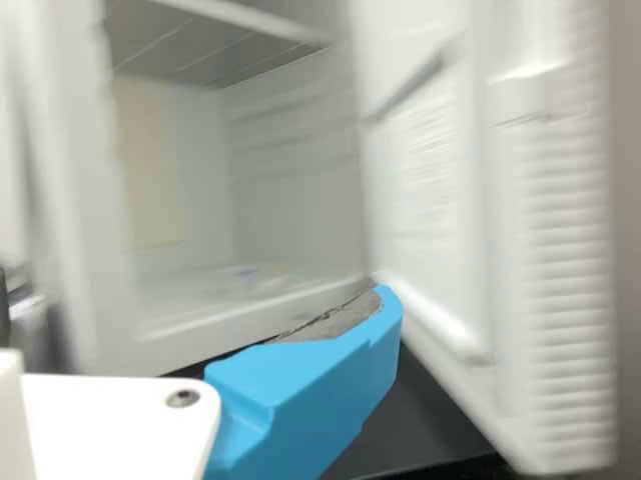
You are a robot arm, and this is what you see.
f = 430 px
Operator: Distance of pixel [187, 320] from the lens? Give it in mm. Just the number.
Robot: 364
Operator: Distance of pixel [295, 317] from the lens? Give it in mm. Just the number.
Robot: 430
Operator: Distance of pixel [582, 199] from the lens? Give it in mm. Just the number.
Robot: 193
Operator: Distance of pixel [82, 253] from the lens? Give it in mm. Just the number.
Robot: 299
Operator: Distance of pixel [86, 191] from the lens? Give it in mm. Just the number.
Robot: 300
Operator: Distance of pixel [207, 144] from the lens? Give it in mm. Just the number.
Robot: 628
